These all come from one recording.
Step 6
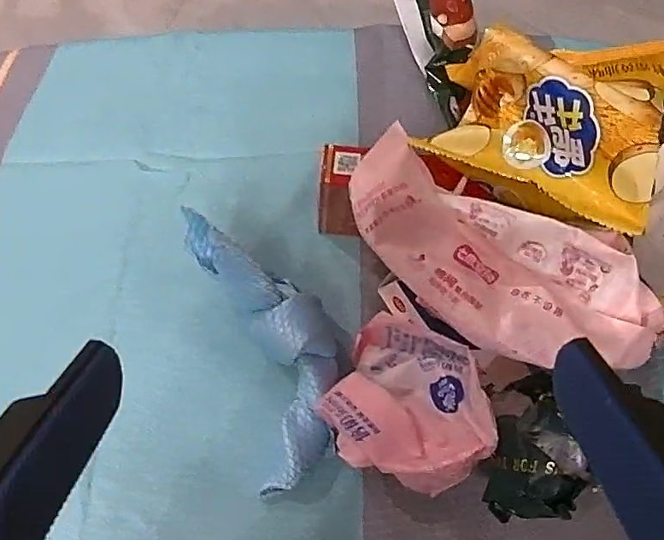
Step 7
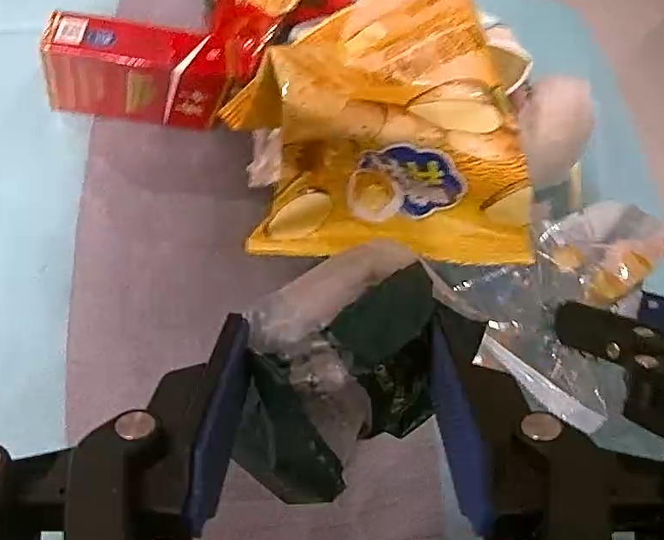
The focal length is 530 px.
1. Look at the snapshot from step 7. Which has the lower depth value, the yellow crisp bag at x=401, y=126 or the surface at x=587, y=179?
That would be the yellow crisp bag at x=401, y=126.
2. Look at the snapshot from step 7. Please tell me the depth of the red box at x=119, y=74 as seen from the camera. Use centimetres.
Close to 23.0 centimetres.
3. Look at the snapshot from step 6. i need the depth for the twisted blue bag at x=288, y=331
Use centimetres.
25.1 centimetres.
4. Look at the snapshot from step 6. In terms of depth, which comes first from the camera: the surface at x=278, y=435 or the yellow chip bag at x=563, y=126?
That's the yellow chip bag at x=563, y=126.
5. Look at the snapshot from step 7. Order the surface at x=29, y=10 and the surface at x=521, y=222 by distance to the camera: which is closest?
the surface at x=521, y=222
